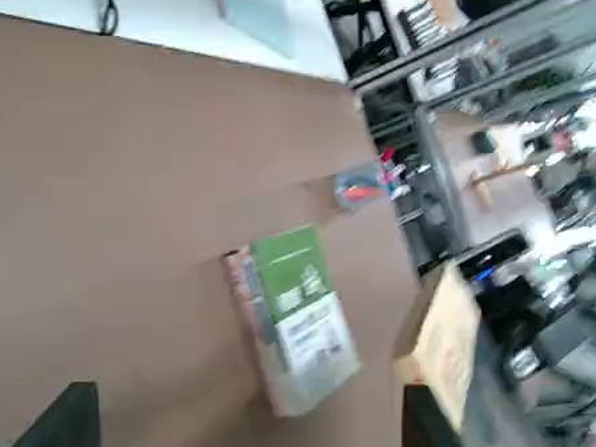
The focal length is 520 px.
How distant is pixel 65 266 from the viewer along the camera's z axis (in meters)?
0.495

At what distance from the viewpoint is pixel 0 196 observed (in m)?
0.459

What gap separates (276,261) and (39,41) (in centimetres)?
39.2

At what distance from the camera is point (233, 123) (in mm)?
809

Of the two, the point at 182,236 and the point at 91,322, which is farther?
the point at 182,236

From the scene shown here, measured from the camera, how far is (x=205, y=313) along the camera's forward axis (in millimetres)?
640

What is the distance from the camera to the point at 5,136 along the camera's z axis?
479 millimetres

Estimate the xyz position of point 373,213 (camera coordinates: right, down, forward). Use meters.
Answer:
(0.168, -0.023, 1.175)

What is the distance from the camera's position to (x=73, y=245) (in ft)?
1.669

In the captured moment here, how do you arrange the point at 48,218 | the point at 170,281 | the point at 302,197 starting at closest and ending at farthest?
the point at 48,218 < the point at 170,281 < the point at 302,197

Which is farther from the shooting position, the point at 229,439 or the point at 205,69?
the point at 205,69

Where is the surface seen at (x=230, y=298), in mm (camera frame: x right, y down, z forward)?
(-90, 100, 686)

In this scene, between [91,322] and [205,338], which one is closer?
[91,322]

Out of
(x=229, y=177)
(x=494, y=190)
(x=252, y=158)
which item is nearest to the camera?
(x=229, y=177)

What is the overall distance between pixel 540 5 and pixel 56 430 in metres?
1.197

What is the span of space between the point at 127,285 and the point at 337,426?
1.436ft

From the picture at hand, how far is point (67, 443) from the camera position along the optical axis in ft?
0.387

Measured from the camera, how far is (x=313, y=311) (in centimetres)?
76.5

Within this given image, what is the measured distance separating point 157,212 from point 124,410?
230 mm

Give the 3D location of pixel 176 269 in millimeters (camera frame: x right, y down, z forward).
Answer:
(-147, 55, 618)

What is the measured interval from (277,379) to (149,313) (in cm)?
21.6

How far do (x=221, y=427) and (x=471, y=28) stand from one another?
0.968 m

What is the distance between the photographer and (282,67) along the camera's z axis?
1.009 metres
